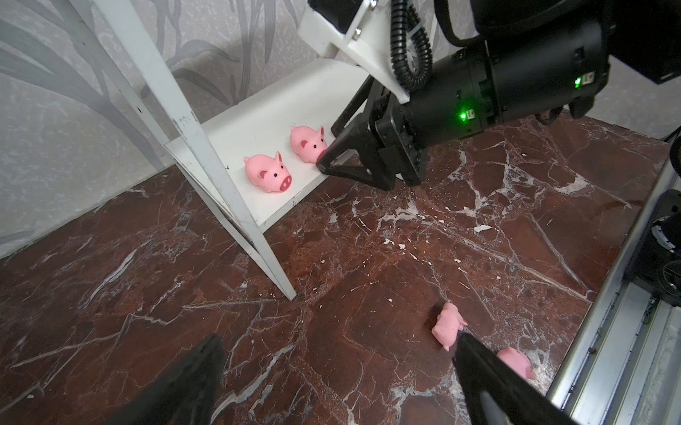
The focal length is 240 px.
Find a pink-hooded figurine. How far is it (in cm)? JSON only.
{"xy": [516, 360], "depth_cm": 25.9}
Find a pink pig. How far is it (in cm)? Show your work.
Position in the image: (268, 174)
Edge pixels: (247, 176), (287, 170)
Size in pixels = √((287 − 247)² + (176 − 170)²) = 40 px
True size ≈ 3.9 cm
Depth = focal length × true size / size in pixels = 240 × 3.9 / 40 = 23.4 cm
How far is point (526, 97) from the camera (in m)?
0.148
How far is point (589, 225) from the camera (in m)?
0.371
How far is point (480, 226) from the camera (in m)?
0.386
